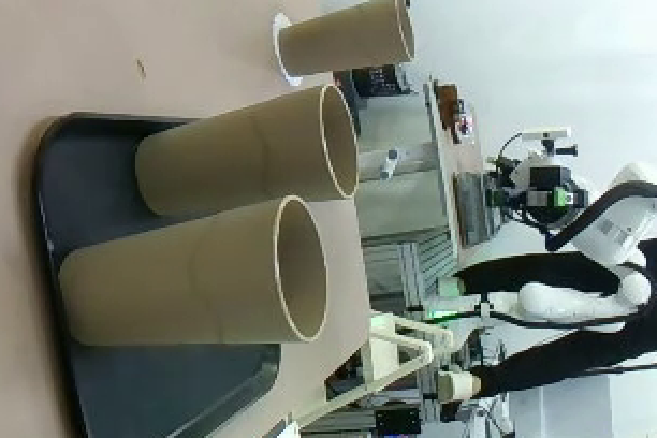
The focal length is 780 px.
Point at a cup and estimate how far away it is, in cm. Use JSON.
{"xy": [239, 275], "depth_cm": 41.4}
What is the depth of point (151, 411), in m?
0.57
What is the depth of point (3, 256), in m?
0.43
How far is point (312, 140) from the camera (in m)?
0.51
